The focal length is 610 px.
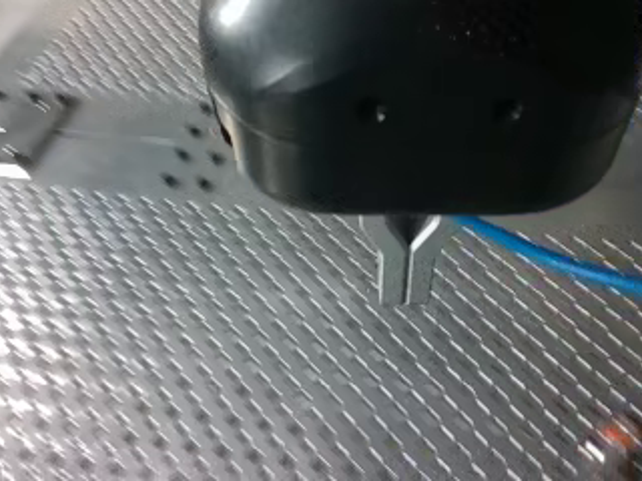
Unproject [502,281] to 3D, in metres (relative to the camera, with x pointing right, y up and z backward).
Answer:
(0.127, -0.029, -0.420)

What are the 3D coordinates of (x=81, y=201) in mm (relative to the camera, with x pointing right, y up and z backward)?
(-195, 32, -514)

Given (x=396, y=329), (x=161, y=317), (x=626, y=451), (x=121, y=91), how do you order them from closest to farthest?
(x=626, y=451)
(x=396, y=329)
(x=161, y=317)
(x=121, y=91)

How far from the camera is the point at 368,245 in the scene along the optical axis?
0.454 m

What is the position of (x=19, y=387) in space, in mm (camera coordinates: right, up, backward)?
(-197, -97, -412)

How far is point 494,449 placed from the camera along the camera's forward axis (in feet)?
1.148

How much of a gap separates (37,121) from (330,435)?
1.338 feet

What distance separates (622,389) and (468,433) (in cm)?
10.0

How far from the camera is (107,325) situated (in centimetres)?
43.5

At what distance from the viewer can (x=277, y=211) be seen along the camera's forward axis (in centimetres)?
48.4

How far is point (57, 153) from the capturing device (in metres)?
0.554

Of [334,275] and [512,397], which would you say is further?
[334,275]

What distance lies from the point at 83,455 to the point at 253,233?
0.191m

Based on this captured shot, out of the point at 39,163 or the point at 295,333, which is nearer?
the point at 295,333

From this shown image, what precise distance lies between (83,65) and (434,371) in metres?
0.477

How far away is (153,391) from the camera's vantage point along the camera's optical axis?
399mm

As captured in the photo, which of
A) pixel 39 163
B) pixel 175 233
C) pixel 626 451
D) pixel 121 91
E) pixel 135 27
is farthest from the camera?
pixel 135 27

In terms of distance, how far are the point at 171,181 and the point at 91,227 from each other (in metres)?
0.072

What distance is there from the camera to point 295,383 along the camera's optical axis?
39.1 centimetres

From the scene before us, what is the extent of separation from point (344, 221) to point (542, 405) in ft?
0.647

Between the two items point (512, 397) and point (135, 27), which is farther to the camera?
point (135, 27)

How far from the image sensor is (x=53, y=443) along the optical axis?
15.15 inches

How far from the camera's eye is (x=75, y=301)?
45.1 cm
